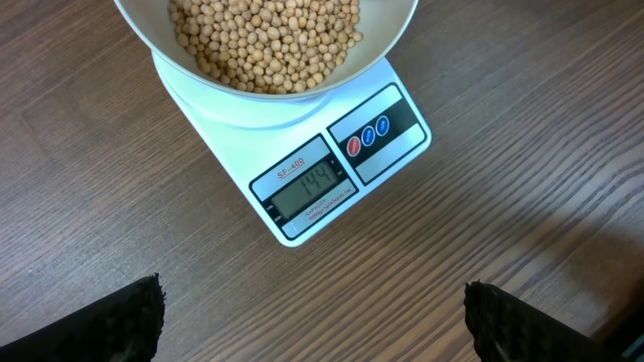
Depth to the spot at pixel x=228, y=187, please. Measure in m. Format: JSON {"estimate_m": 0.260}
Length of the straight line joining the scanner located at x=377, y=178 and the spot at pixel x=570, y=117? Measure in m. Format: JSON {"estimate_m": null}
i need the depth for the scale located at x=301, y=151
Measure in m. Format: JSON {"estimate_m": 0.247}
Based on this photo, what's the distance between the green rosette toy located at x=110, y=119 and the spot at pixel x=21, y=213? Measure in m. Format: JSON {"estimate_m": null}
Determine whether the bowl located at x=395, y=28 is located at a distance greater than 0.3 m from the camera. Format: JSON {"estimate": false}
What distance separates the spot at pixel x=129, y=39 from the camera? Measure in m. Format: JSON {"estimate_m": 0.252}
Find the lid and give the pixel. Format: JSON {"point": null}
